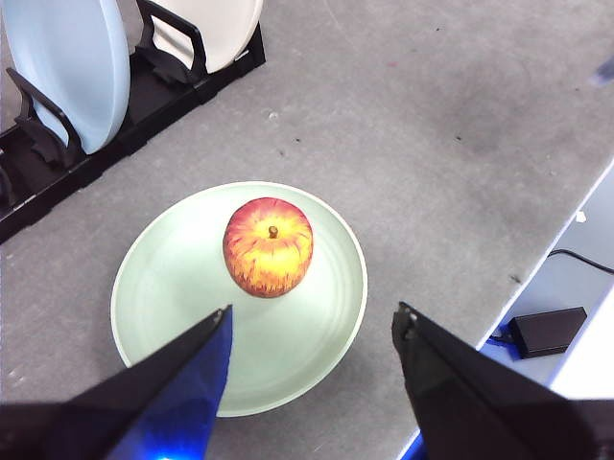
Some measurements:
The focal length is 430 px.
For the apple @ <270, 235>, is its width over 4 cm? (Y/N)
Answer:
Y
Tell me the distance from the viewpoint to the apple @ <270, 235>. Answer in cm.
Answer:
about 32.0 cm
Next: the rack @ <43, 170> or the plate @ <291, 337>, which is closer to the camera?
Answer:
the plate
